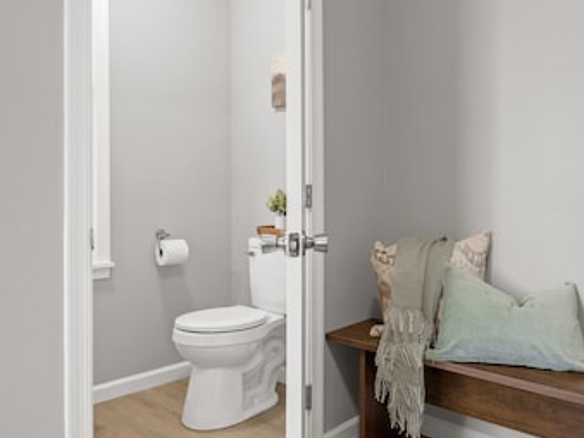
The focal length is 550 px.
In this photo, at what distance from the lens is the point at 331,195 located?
2291 millimetres

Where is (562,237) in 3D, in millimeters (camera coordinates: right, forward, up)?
(1009, 1906, -70)

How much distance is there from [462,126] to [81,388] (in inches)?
64.4

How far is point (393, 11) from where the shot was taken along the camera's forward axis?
244 centimetres

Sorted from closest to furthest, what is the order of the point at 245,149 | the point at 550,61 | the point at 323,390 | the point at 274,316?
the point at 550,61
the point at 323,390
the point at 274,316
the point at 245,149

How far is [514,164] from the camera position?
2.04 meters

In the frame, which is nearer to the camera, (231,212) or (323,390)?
(323,390)

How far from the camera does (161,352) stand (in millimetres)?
3311

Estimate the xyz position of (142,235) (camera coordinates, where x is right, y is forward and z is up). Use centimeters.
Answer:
(-80, 323, -8)

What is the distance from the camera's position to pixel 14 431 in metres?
1.61

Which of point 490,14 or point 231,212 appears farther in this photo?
point 231,212

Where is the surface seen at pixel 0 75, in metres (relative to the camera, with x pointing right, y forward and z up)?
(-0.73, 1.55, 0.37)

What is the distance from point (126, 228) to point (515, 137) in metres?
2.12

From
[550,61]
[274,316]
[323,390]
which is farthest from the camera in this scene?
[274,316]

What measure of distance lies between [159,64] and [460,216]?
1983 millimetres

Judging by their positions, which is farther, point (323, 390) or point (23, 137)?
point (323, 390)

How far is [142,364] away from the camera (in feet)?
10.6

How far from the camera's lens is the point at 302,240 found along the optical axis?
1344mm

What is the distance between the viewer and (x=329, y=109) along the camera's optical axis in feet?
7.43

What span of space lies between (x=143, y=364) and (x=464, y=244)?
1.98 metres

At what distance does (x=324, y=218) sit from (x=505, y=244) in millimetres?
742

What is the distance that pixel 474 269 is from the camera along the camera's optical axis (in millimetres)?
2087

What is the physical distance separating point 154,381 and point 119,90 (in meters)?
1.60
